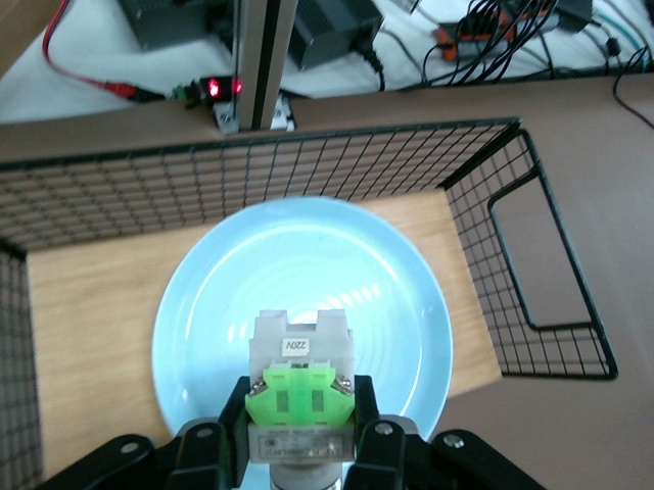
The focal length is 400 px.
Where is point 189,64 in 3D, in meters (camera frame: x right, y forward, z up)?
(-0.167, 0.466, 0.219)

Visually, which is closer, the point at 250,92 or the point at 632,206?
the point at 250,92

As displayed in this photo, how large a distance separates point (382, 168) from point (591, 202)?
0.48 m

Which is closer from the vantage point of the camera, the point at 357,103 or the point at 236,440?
the point at 236,440

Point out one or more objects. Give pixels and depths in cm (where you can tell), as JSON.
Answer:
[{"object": "black wire basket", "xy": [255, 173]}, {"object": "red button", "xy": [299, 368], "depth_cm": 13.1}, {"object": "pale blue plate", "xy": [307, 265], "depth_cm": 27.4}]

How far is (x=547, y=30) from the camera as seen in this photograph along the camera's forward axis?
0.65 metres

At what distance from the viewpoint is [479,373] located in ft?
0.95

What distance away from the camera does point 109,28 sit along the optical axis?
0.45 m

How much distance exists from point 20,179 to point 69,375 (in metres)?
0.12

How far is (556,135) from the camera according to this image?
1.968 feet

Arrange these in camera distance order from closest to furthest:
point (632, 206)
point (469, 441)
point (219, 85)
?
1. point (469, 441)
2. point (219, 85)
3. point (632, 206)

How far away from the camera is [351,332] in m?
0.14

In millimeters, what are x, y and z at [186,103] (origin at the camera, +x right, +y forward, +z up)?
(-162, 444, 165)

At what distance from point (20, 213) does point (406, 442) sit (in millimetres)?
215

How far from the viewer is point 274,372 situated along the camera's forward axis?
13.0 centimetres

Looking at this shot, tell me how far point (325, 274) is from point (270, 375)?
149 mm

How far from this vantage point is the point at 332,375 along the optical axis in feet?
0.43

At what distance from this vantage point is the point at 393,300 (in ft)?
0.92
